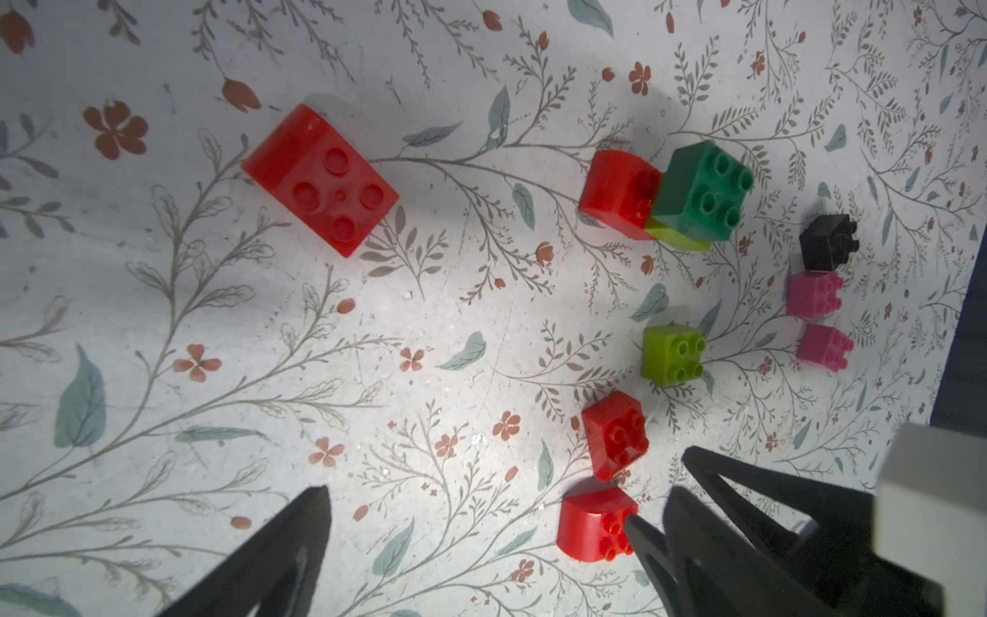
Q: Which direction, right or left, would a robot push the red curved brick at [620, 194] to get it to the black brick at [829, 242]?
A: right
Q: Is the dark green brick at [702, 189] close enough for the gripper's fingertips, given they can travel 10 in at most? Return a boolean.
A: true
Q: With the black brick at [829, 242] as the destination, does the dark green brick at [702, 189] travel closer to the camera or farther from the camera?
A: farther
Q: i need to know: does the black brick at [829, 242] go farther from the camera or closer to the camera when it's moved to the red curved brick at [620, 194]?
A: closer
